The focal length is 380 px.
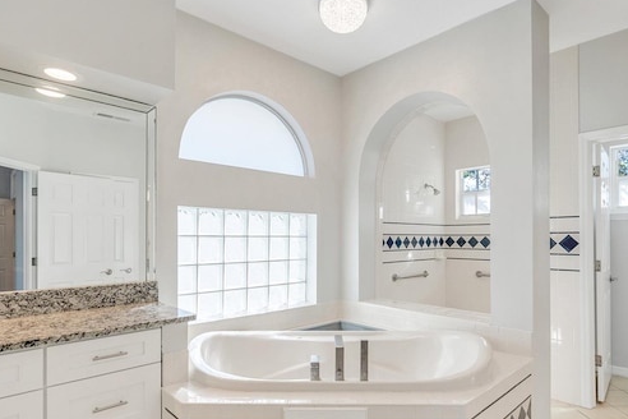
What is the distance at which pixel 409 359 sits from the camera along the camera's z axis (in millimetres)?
2360

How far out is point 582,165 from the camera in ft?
8.74

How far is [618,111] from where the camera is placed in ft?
8.36

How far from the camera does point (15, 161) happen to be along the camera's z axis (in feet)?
5.97

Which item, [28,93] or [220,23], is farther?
[220,23]

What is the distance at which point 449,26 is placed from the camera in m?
2.54

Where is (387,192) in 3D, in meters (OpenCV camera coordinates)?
(0.70, -0.15, 3.57)

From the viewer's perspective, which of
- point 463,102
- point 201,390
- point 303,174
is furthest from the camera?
point 303,174

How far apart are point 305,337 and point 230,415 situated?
87cm

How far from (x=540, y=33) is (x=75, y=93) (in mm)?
2567

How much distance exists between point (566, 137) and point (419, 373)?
6.66 ft

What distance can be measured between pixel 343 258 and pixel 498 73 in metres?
1.77

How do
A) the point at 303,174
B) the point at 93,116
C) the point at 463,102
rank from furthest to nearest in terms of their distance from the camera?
the point at 303,174
the point at 463,102
the point at 93,116

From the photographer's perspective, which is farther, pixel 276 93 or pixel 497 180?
pixel 276 93

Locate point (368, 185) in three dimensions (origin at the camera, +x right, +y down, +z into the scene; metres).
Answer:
(0.47, -0.19, 3.23)

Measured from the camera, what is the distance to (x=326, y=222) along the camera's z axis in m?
3.18

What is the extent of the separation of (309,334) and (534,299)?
135 cm

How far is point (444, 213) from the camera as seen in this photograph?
4260mm

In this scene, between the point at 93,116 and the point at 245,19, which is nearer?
the point at 93,116

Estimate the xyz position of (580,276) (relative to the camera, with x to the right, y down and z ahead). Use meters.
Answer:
(1.90, 0.48, 2.61)

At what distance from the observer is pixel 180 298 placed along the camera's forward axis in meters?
2.51

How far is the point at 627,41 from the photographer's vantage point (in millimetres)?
2552

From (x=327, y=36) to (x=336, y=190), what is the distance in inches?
46.3
